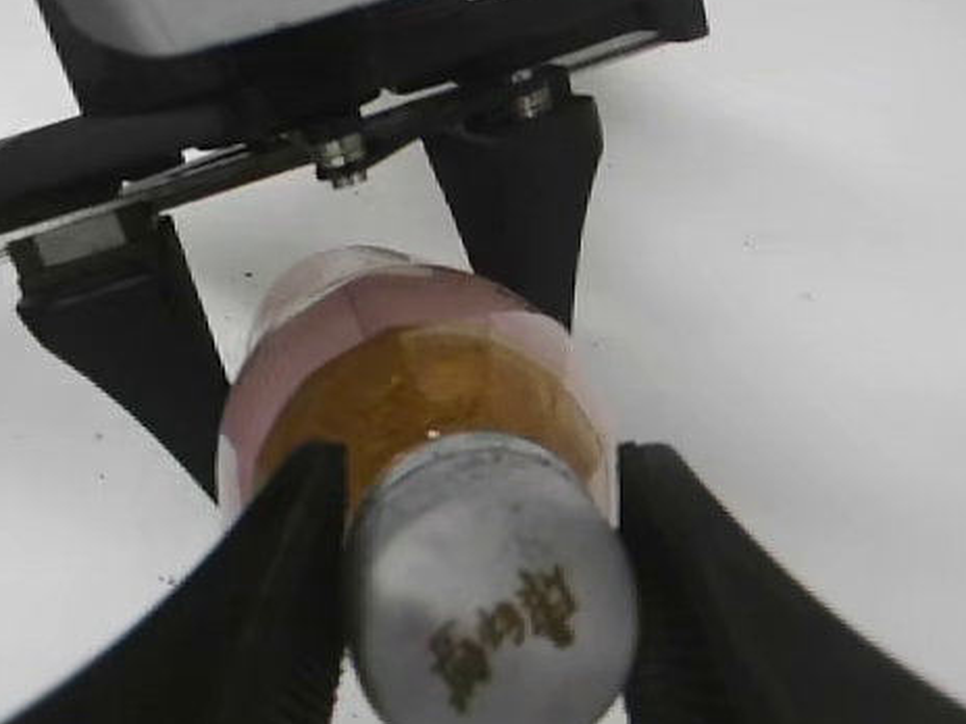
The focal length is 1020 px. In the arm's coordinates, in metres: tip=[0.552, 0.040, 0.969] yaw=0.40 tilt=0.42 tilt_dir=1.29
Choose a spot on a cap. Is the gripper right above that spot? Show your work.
Cap: at (492, 627)
Where the gripper would land: (486, 527)
Gap right in the image ≈ -0.006 m
Gap up in the image ≈ -0.002 m
Image right, in the arm's axes = (cos(yaw), sin(yaw)) = (cos(0.40), sin(0.40)) = (0.921, 0.389)
Image up, in the arm's axes = (-sin(yaw), cos(yaw)) = (-0.389, 0.921)
Move = gap right × image right + gap up × image up = -0.006 × (0.921, 0.389) + (-0.002) × (-0.389, 0.921) = (-0.005, -0.004) m
Goal = tip + move = (0.552, 0.040) + (-0.005, -0.004) = (0.547, 0.036) m
Length of the move = √((-0.005)² + (-0.004)²) = 0.006 m
Lined up (within 0.02 m)? 0.006 < 0.02, so yes
